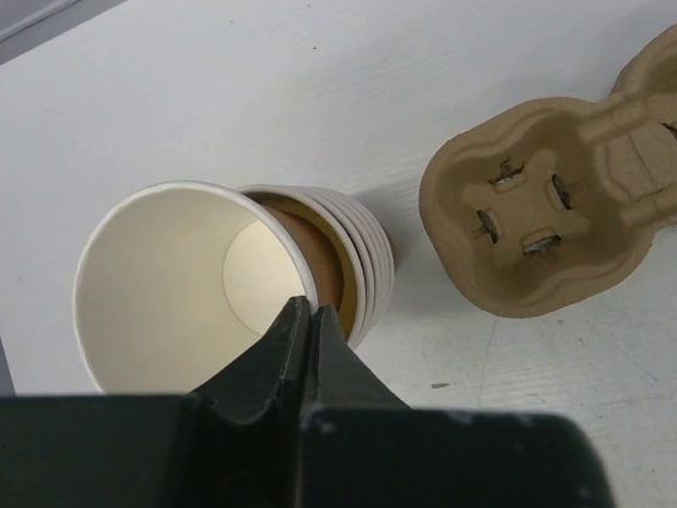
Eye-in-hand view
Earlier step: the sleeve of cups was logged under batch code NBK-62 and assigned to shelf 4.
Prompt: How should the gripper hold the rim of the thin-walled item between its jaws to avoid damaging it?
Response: Gently, with light pressure

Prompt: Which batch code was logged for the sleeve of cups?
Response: The batch code logged was NBK-62.

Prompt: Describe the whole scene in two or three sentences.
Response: A dark gripper is at the rim of a white cup, which is beside a nested stack of similar cups lying on their side. To the right is a brown moulded carrier with slots in its base. Everything rests on a white, slightly scuffed surface.

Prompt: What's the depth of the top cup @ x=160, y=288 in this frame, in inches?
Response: about 6.9 in

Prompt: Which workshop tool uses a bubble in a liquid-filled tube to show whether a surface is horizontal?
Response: A spirit level

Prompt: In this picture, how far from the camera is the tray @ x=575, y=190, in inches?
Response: about 10.7 in

